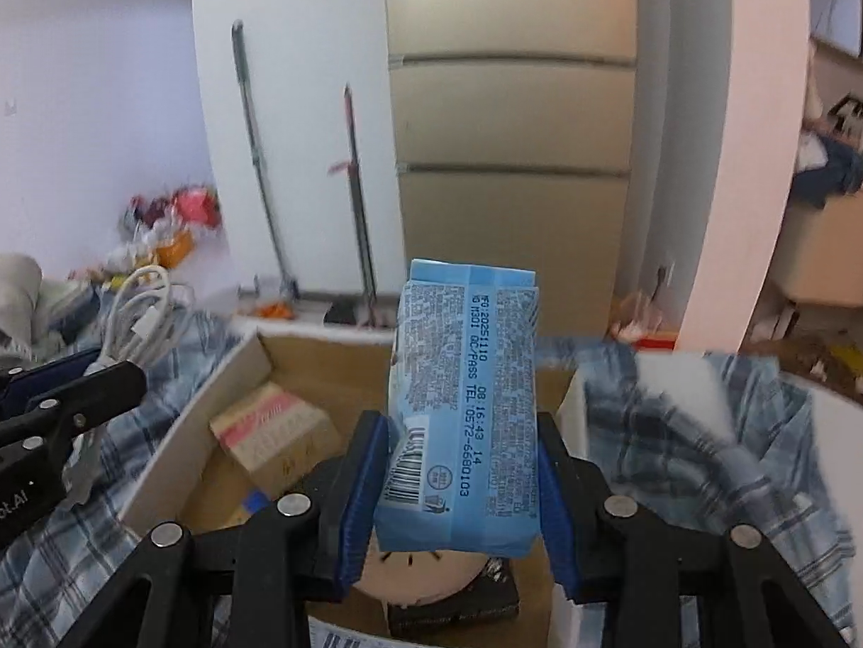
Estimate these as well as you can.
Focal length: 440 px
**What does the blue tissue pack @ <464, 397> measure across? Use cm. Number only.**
3.8

